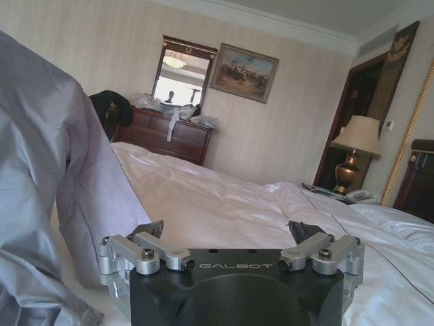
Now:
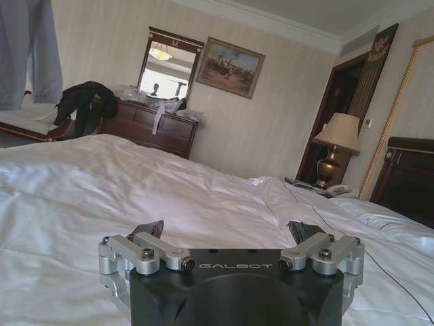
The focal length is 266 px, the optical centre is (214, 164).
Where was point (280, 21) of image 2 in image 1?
[294, 24]
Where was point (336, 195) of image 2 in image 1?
[356, 201]
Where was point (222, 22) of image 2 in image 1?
[235, 28]
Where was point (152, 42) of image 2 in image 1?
[166, 50]
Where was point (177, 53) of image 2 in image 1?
[191, 60]
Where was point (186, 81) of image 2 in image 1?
[200, 88]
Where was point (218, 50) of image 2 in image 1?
[231, 56]
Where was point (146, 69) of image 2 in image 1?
[161, 77]
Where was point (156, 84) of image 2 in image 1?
[171, 92]
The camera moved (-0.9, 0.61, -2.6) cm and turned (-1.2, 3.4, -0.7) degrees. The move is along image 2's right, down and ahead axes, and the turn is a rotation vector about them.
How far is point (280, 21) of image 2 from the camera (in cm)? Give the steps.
Match in image 1: (294, 24)
Lens distortion: small
Without the rotation = (294, 24) rotated by (1.2, -3.4, 0.7) degrees = (280, 20)
Parallax in y = 20 - 21 = -1 px, too small to triangulate
Depth ~ 354.2 cm
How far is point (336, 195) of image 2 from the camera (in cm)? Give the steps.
Match in image 1: (356, 201)
Lens distortion: small
Without the rotation = (356, 201) rotated by (1.2, -3.4, 0.7) degrees = (336, 196)
Parallax in y = 196 - 195 = 1 px, too small to triangulate
Depth ~ 218.3 cm
